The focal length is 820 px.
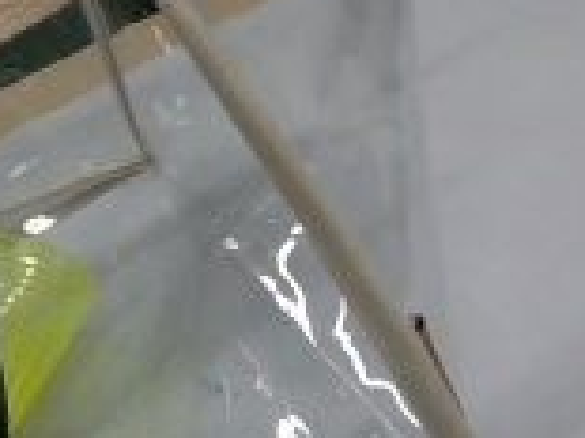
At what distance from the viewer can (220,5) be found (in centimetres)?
47.1

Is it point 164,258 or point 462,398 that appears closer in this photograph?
point 462,398

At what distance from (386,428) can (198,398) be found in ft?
0.196

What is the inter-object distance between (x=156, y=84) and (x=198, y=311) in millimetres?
164

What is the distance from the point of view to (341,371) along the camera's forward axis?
24.8cm

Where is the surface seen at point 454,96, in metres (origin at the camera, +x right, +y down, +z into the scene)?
(0.071, -0.052, 0.354)

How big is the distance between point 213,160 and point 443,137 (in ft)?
0.317

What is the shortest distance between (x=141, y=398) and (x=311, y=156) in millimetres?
129

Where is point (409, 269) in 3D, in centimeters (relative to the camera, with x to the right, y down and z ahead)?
(4.0, 1.8, 27.6)

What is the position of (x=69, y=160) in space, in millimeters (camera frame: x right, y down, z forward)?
(-98, -25, 373)

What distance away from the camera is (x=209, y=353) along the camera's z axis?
264 millimetres

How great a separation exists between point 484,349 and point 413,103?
5.63 inches

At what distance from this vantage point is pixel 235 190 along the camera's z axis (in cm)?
33.1

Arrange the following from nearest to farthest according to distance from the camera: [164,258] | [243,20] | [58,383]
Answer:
[58,383] → [164,258] → [243,20]

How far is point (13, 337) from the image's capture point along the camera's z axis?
25.8cm

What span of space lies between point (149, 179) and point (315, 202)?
0.203 metres

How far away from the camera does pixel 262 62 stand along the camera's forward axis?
41.1cm

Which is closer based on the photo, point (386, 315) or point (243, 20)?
point (386, 315)

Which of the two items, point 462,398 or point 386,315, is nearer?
point 386,315

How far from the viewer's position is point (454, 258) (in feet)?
0.906

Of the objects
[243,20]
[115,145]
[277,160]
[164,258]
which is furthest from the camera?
[243,20]

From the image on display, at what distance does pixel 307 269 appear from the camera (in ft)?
0.937

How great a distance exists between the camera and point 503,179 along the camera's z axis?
30.4 cm
